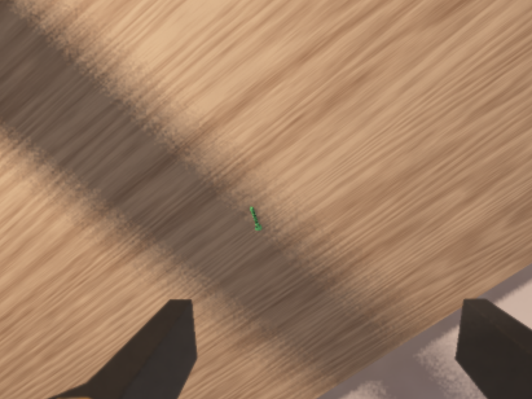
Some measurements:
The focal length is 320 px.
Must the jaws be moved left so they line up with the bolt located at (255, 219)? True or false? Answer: true
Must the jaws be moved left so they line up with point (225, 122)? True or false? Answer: true
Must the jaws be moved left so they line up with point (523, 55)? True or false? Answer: false
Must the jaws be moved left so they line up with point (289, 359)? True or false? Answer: true
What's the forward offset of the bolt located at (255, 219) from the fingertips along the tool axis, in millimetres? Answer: 244
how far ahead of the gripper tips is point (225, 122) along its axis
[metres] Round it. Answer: 0.22
